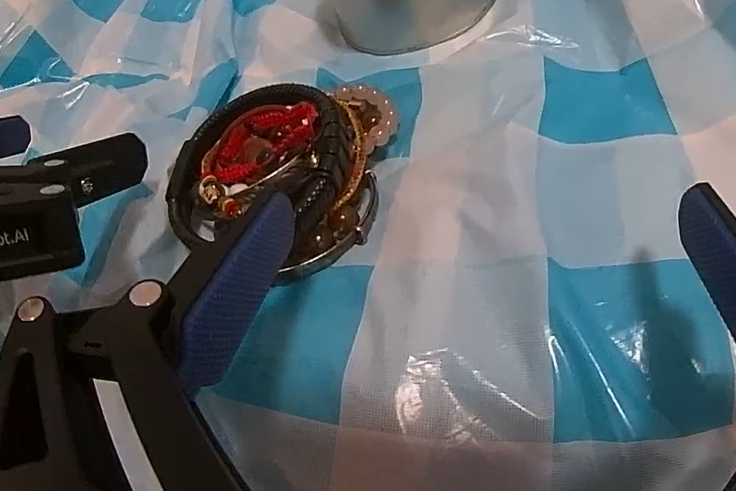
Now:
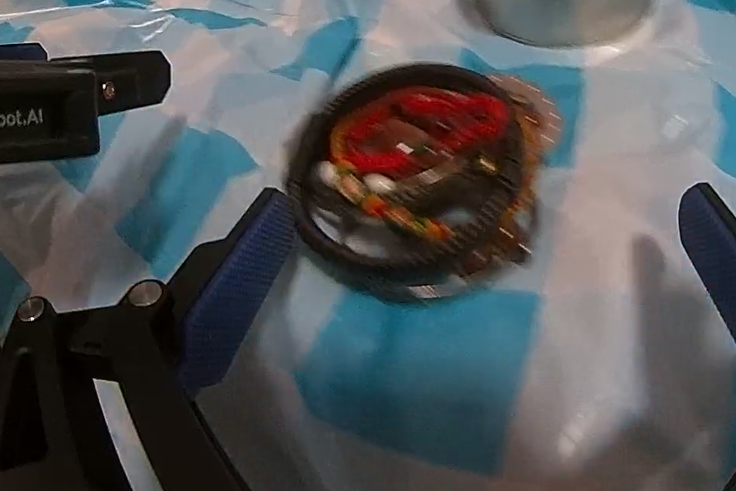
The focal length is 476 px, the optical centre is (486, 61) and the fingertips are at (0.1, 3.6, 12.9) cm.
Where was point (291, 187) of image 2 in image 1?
[171, 202]
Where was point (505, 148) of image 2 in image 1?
[326, 145]
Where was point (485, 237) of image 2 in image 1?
[322, 223]
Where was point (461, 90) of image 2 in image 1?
[291, 102]
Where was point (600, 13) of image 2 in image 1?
[441, 14]
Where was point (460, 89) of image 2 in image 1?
[291, 102]
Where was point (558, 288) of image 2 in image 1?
[386, 259]
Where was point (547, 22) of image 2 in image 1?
[392, 31]
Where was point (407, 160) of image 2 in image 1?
[253, 166]
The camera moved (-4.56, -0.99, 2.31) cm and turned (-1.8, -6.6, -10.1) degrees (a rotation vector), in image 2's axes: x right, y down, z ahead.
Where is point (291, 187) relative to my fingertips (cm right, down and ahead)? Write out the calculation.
Match in image 1: (171, 202)
Lens distortion: too large to triangulate
Estimated depth ~ 12.6 cm
Right of the camera ~ -5.6 cm
Down from the camera ~ 3.6 cm
From the fingertips = (right, down, depth) - fingertips = (-5.6, 3.6, 12.6) - (0.1, 3.6, 12.9) = (-5.7, 0.0, -0.3) cm
Would closing now pinch that exact spot? no
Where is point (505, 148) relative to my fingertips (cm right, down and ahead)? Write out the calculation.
Match in image 1: (326, 145)
Lens distortion: too large to triangulate
Estimated depth ~ 13.5 cm
Right of the camera = (x - centre x) * depth / focal length = (505 - 486) * 13.5 / 476 = 0.5 cm
Down from the camera = (y - centre y) * depth / focal length = (148 - 61) * 13.5 / 476 = 2.5 cm
From the fingertips = (right, down, depth) - fingertips = (0.5, 2.5, 13.5) - (0.1, 3.6, 12.9) = (0.4, -1.1, 0.6) cm
Would closing now pinch that exact spot? maybe
